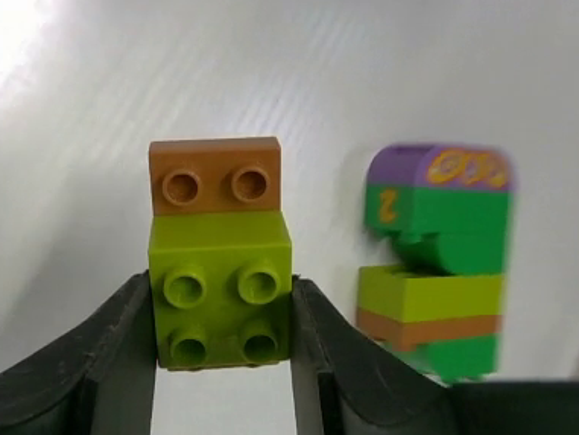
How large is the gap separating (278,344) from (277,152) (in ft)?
0.148

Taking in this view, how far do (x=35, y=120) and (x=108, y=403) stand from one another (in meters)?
0.134

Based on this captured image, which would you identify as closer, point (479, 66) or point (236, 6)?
point (236, 6)

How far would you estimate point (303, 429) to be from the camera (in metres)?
0.117

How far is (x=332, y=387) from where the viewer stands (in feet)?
0.268

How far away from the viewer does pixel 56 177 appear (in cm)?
20.0

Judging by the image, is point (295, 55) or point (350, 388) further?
point (295, 55)

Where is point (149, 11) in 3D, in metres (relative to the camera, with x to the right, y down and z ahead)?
(-0.051, -0.074, 0.212)

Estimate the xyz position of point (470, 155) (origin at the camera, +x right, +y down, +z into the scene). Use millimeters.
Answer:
(78, -27, 263)

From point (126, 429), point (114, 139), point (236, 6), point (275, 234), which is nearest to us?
point (126, 429)

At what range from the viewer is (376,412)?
6.7 centimetres

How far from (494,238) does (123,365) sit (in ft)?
0.710

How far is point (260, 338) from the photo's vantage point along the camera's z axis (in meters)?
0.138

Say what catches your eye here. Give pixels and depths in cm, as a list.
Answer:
- orange brick (215, 178): 14.3 cm
- lime brick (222, 304): 13.3 cm

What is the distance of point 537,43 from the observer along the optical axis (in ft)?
1.075

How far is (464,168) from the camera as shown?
0.262 m

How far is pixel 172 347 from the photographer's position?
5.16 inches
